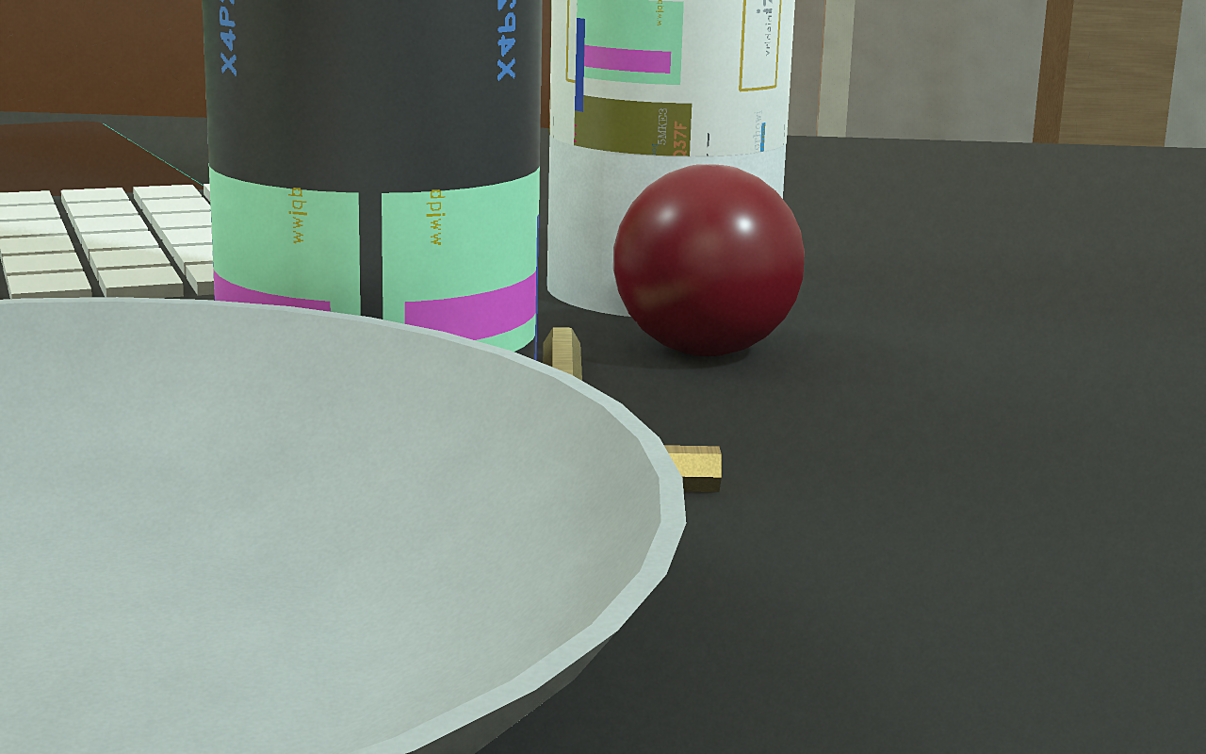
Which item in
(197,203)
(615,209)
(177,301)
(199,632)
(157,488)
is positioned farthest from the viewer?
(197,203)

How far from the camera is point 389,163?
0.289 meters

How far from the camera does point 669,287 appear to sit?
1.178 feet

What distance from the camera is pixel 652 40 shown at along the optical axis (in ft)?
1.281

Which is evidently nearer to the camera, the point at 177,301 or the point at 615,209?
the point at 177,301

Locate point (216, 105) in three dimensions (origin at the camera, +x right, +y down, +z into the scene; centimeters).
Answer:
(-6.9, -4.8, 30.0)

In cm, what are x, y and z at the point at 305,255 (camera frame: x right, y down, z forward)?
(-5.2, -2.1, 29.4)

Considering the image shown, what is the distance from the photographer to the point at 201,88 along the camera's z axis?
12.368 ft

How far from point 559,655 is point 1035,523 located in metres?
0.146

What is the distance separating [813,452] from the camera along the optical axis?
320 mm

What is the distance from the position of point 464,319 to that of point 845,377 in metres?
0.102

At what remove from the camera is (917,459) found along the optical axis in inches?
12.53

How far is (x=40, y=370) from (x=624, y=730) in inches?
4.98

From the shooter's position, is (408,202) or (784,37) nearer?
(408,202)

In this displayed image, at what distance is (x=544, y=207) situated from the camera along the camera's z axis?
1.755 ft

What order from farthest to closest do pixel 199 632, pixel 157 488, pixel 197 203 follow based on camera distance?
pixel 197 203, pixel 157 488, pixel 199 632

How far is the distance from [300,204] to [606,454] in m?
0.089

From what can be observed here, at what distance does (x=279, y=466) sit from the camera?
0.271m

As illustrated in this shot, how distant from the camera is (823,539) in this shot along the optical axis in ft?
0.917

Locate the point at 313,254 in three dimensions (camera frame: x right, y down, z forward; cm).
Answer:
(-5.1, -2.1, 29.4)

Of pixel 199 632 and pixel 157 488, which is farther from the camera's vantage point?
pixel 157 488

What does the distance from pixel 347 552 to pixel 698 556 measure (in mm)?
57

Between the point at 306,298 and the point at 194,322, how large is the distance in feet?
0.066
